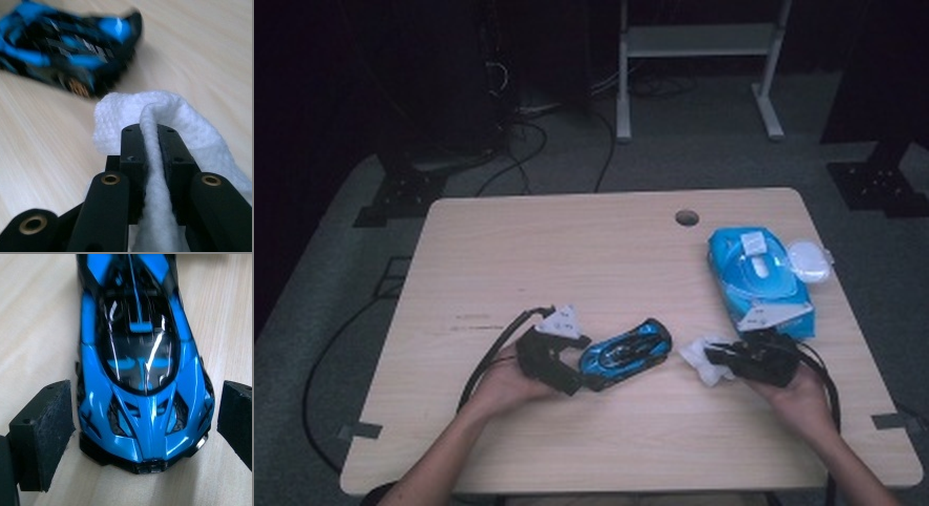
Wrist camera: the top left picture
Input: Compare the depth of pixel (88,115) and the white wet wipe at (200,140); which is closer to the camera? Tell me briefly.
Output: Pretty sure it's the white wet wipe at (200,140).
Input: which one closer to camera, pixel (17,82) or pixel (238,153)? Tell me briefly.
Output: The closer one is pixel (238,153).
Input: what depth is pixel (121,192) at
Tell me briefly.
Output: The depth is 6.3cm.
